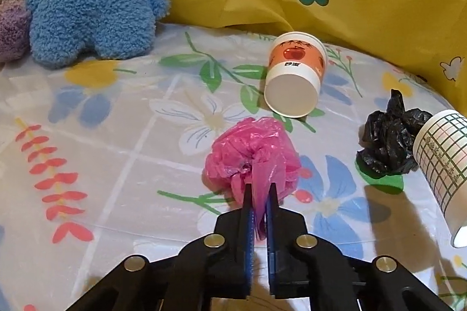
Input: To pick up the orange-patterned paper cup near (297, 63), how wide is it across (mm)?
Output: 54
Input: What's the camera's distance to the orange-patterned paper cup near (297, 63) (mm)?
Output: 240
